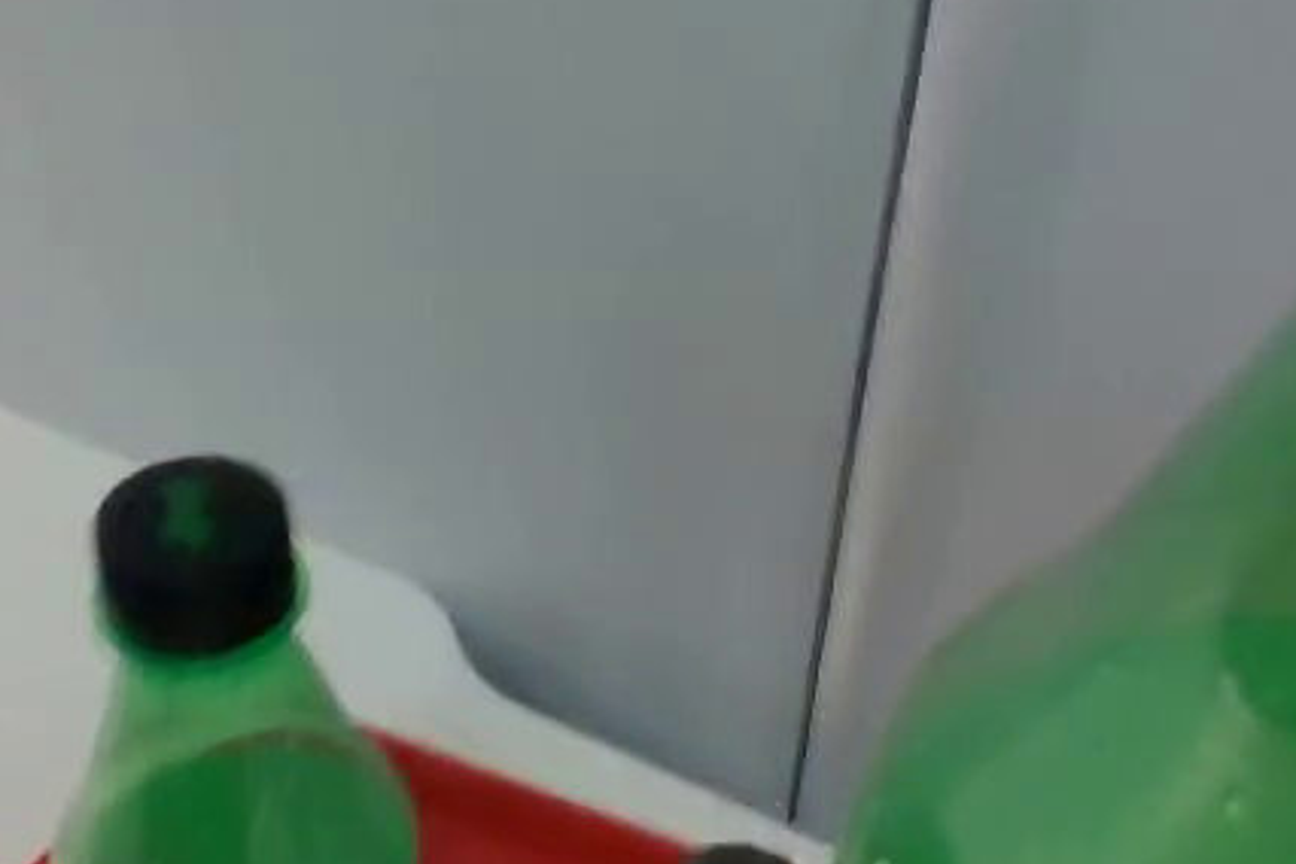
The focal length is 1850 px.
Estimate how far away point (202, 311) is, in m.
0.590
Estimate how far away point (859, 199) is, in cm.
43.7
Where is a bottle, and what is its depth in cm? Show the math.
Pixel: (238, 841)
Opposite edges: (74, 803), (406, 803)
Span in pixels = 406 − 74 = 332 px
Physical span ≈ 5.7 cm
Distance from the camera = focal length × physical span / span in pixels = 1850 × 5.7 / 332 = 31.8 cm
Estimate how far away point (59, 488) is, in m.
0.651
